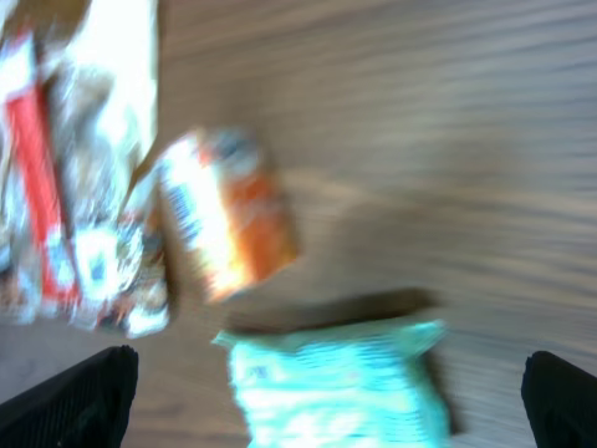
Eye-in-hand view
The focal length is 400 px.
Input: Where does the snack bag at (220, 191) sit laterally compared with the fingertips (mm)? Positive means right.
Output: -50
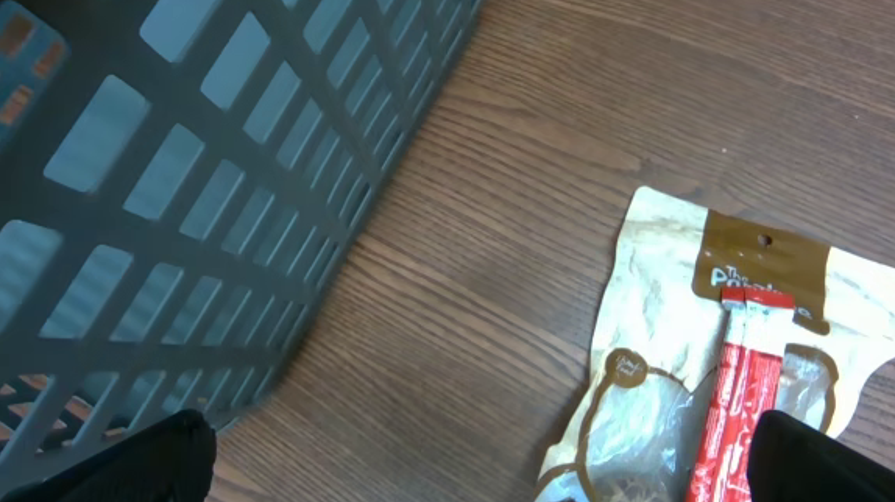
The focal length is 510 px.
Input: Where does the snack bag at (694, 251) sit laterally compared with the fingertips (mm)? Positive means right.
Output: 128
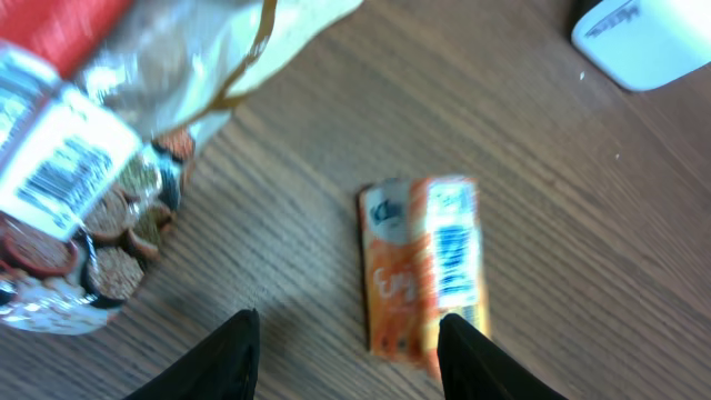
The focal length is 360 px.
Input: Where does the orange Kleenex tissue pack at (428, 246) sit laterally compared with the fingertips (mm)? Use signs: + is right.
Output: 28
